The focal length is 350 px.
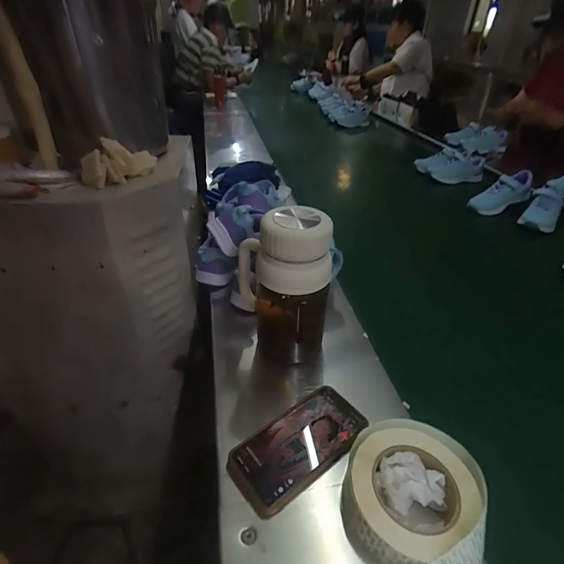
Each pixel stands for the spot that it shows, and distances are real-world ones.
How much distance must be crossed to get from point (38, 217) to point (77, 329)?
0.23m

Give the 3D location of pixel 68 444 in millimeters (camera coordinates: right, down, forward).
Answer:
(-504, 383, 832)

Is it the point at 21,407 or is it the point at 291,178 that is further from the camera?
the point at 291,178

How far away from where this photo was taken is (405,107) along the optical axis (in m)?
1.72

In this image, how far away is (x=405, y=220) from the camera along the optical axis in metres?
1.03

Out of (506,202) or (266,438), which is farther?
(506,202)

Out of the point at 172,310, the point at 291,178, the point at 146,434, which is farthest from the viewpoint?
the point at 291,178

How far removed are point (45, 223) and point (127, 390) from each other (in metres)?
0.40

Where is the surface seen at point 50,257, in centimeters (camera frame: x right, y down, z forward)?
(-36.8, -3.9, 56.1)

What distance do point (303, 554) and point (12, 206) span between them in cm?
57.4

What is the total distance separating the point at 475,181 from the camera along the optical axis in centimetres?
120.0

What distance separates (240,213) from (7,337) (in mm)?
495

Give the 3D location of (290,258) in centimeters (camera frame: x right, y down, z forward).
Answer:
(0.9, -2.7, 41.0)

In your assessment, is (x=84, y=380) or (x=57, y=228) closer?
(x=57, y=228)

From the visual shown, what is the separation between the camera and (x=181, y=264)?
672 mm

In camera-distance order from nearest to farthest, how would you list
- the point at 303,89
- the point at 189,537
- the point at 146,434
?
the point at 146,434 → the point at 189,537 → the point at 303,89

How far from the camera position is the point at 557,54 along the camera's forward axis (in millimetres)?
1379

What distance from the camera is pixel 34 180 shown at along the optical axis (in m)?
0.54

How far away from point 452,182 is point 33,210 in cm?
117.5

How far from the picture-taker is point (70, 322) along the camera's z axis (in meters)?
0.65

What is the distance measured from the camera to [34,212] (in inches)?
20.23

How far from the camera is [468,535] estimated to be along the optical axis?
29.7 centimetres

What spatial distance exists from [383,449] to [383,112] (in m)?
1.77
